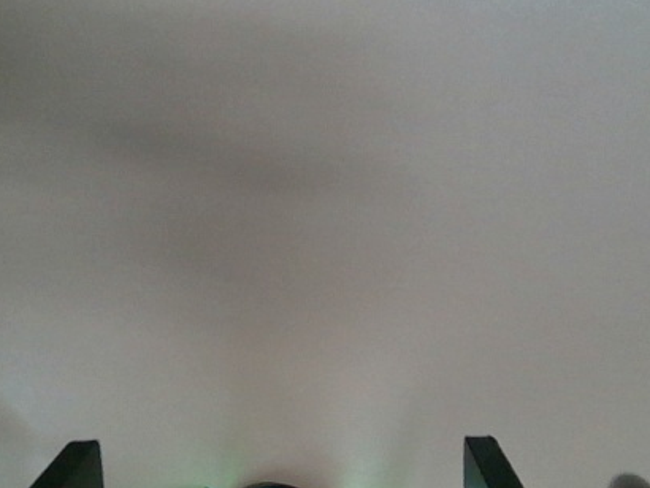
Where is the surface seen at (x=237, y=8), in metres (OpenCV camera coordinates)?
(-0.074, -0.197, 0.506)

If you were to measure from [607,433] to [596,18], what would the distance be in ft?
1.360

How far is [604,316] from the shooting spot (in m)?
0.583

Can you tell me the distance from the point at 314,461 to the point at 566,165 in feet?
1.378

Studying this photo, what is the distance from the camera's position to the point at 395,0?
0.490 m

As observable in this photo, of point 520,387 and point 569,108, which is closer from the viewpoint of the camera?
point 569,108

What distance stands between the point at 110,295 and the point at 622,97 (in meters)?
0.519

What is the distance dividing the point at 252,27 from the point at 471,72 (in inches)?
7.37

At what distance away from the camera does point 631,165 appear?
0.523 metres

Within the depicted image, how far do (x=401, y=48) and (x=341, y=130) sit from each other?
8.7cm

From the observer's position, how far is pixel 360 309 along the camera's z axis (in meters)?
0.611

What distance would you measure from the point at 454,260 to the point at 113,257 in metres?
0.338

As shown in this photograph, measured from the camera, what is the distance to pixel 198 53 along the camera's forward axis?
525 millimetres

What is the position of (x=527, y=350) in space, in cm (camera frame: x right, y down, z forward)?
(19.9, 10.5, 60.8)

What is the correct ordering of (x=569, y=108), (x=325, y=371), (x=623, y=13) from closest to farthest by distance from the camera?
(x=623, y=13) → (x=569, y=108) → (x=325, y=371)

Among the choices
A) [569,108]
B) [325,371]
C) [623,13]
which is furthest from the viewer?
[325,371]

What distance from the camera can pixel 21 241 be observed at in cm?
62.4

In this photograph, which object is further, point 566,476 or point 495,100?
point 566,476

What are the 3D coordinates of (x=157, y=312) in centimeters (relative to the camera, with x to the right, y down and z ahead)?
(-17.4, 7.2, 64.1)

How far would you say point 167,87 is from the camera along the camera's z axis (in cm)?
54.1

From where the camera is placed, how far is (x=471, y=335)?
0.608m

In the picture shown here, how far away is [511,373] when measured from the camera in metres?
0.621

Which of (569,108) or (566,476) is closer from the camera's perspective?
(569,108)
